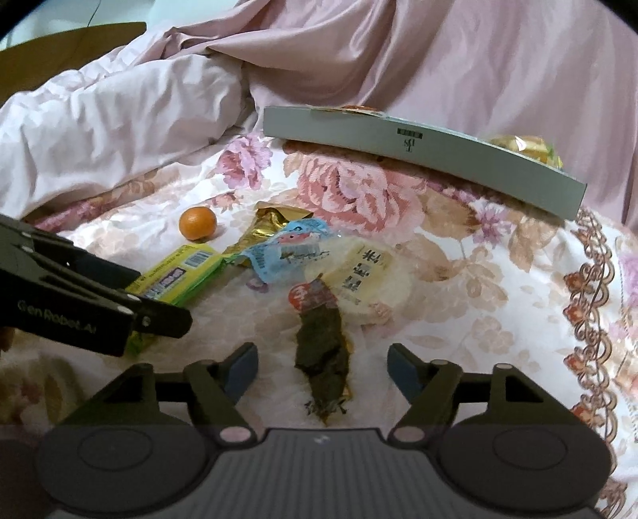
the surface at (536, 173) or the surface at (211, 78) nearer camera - the surface at (536, 173)
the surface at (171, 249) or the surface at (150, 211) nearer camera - the surface at (171, 249)
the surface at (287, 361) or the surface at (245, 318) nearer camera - the surface at (287, 361)
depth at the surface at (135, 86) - 27 cm
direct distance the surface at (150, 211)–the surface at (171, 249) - 12 cm
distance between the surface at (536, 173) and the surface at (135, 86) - 46 cm
